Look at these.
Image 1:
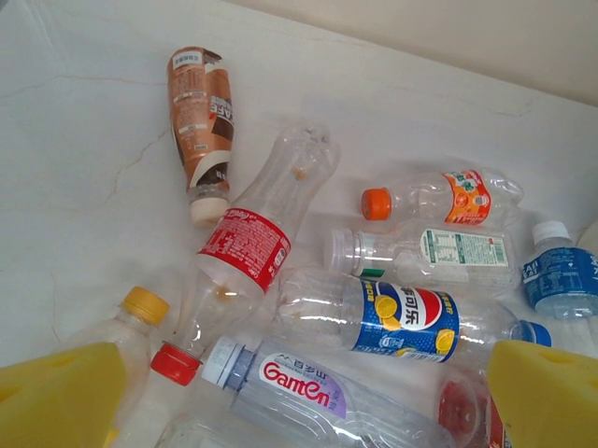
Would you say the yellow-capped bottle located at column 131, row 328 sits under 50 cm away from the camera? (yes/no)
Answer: Yes
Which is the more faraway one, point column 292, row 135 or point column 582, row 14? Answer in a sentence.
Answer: Depth comparison of point column 292, row 135 and point column 582, row 14: the farther is point column 582, row 14.
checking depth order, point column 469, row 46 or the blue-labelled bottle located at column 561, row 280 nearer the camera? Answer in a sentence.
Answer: In the depth comparison of point column 469, row 46 and the blue-labelled bottle located at column 561, row 280, the closer one is the blue-labelled bottle located at column 561, row 280.
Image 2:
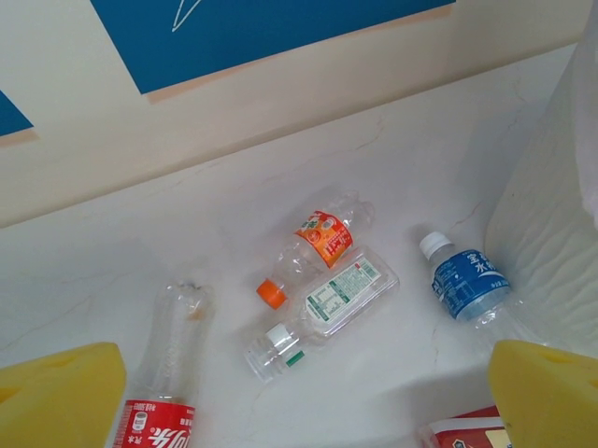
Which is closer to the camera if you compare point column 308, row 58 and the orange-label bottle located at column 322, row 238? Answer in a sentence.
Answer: Weighing point column 308, row 58 against the orange-label bottle located at column 322, row 238 for camera distance, the nearer is the orange-label bottle located at column 322, row 238.
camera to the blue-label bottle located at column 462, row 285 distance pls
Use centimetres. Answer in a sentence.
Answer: From the lens, the blue-label bottle located at column 462, row 285 is about 34.3 cm away.
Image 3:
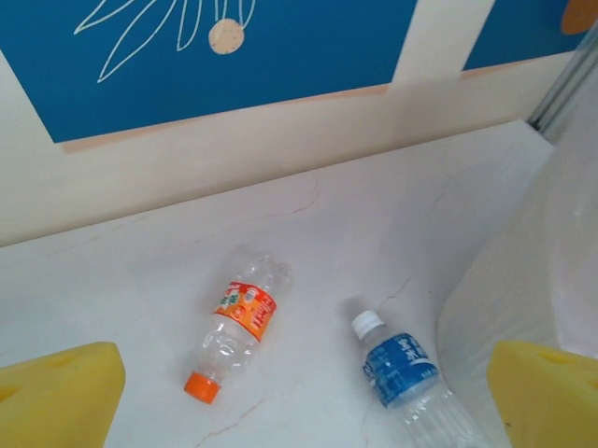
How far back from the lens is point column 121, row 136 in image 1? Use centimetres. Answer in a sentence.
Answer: The distance from the camera to point column 121, row 136 in image 1 is 35.3 cm.
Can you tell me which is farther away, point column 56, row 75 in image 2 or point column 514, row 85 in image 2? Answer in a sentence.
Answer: Between point column 56, row 75 in image 2 and point column 514, row 85 in image 2, the object deeper in the scene is point column 514, row 85 in image 2.
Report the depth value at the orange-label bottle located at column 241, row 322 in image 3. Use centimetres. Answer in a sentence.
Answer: From where the picture was taken, the orange-label bottle located at column 241, row 322 in image 3 is about 35.2 cm away.
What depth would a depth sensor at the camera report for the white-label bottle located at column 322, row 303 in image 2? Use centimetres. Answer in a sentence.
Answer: The depth of the white-label bottle located at column 322, row 303 in image 2 is 34.6 cm.
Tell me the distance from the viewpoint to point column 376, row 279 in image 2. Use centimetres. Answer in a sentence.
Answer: The z-distance from the camera to point column 376, row 279 in image 2 is 35.2 cm.
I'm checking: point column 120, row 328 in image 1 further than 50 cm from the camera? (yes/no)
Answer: No
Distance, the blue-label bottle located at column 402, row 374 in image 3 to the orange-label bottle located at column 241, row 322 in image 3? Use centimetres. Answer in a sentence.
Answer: In the real scene, the blue-label bottle located at column 402, row 374 in image 3 and the orange-label bottle located at column 241, row 322 in image 3 are separated by 15.6 cm, point to point.
